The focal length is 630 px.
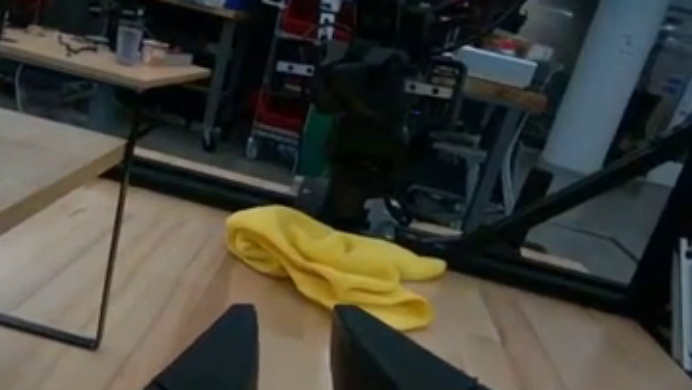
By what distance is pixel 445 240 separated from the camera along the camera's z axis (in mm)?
813

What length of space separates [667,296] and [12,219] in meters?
0.732

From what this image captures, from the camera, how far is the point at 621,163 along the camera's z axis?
76.6 centimetres

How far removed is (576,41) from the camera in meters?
5.197

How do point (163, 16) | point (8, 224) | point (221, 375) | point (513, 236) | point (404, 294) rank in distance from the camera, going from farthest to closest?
point (163, 16), point (513, 236), point (404, 294), point (8, 224), point (221, 375)

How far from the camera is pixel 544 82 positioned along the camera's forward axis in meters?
2.630

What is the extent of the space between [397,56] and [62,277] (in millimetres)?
348

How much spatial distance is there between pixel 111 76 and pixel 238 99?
8.909ft

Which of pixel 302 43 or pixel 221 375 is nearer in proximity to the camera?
pixel 221 375

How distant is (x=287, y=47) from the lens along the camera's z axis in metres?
0.643

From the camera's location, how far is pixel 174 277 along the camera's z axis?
550 mm

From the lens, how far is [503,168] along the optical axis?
2.794 m

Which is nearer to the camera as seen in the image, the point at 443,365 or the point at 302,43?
the point at 443,365

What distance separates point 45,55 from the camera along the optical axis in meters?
2.034

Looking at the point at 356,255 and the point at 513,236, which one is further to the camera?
the point at 513,236

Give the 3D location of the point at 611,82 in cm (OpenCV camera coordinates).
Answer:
(200.8, -85.9, 522.1)

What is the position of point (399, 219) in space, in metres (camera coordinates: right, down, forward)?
(0.065, 0.032, 0.832)

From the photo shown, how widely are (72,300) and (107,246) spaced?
0.120 metres

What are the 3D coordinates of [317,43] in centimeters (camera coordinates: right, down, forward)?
(-3.0, -15.0, 63.6)

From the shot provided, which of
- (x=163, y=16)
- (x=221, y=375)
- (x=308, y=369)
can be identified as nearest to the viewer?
(x=221, y=375)

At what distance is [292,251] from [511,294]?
0.974 feet

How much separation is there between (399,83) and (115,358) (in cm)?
34.1

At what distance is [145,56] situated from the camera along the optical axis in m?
2.415
